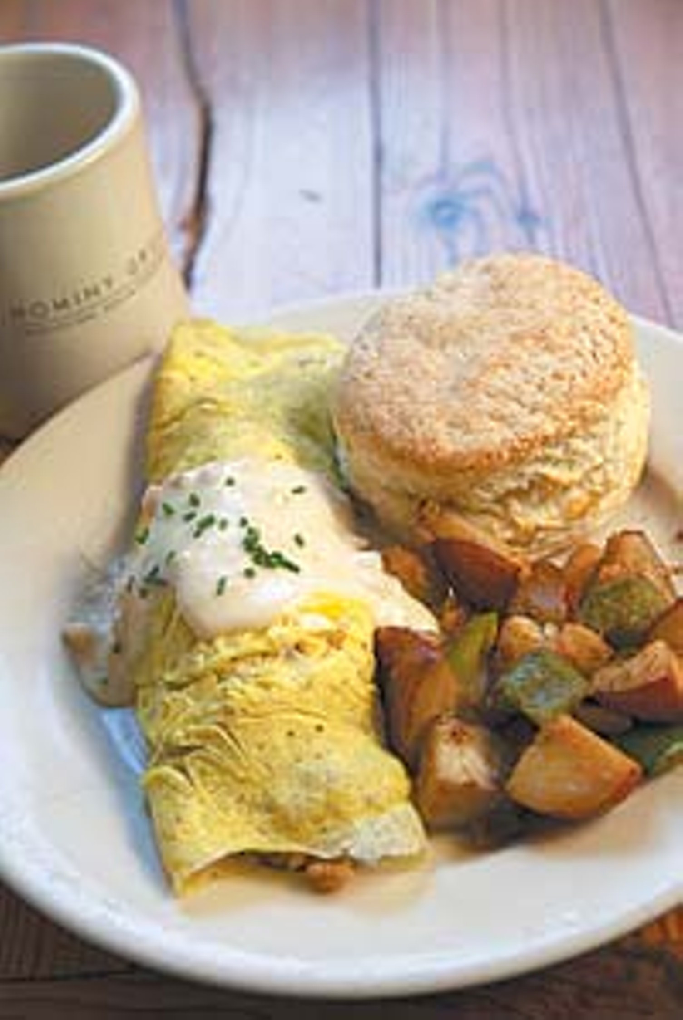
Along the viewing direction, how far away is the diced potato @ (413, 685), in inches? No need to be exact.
Looks like 27 inches.
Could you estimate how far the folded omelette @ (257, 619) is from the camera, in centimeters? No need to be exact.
The camera is 69 centimeters from the folded omelette @ (257, 619).
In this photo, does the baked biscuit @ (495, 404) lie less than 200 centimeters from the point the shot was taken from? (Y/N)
Y
